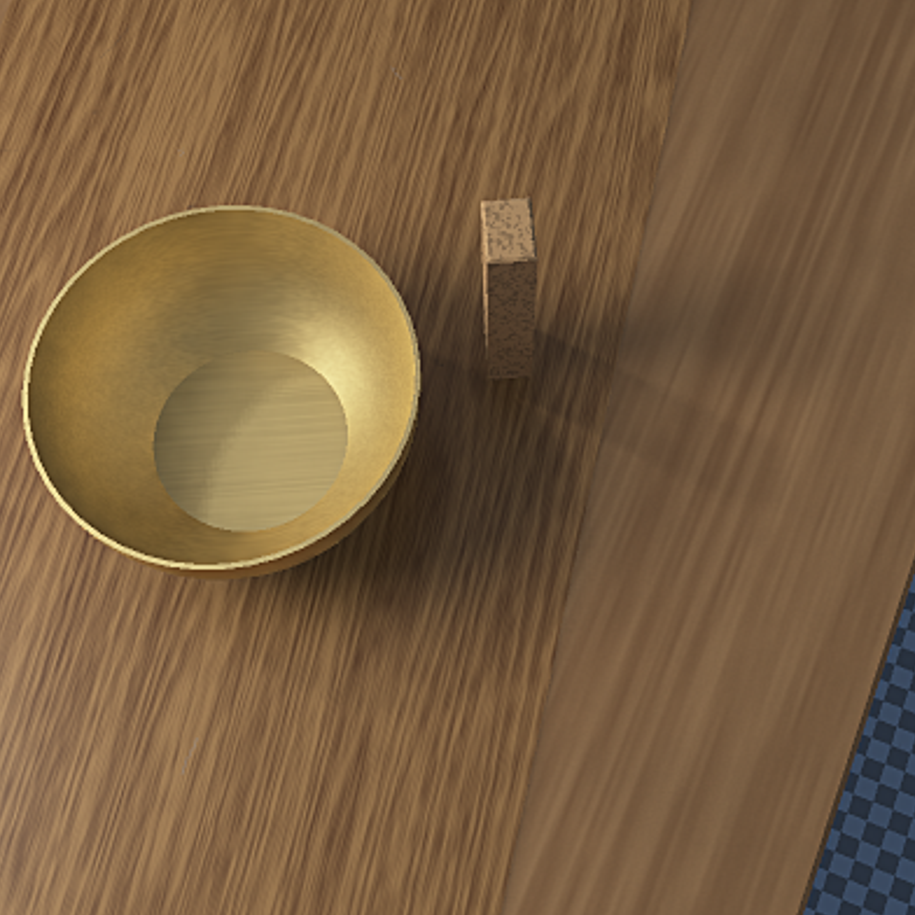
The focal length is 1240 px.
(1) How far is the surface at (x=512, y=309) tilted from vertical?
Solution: Roughly 0°
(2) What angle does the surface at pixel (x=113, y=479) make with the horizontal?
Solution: Roughly 47°
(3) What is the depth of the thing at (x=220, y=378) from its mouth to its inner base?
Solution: Roughly 4.2 centimeters
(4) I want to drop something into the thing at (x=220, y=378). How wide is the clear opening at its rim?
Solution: Roughly 10.6 centimeters
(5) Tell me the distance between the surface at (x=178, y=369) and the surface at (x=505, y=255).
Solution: Roughly 12.0 centimeters
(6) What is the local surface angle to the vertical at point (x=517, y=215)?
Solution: Roughly 89°
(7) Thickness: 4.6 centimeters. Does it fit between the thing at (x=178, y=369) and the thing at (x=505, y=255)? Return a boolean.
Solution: False
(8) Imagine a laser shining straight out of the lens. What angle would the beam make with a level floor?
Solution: Roughly 68°
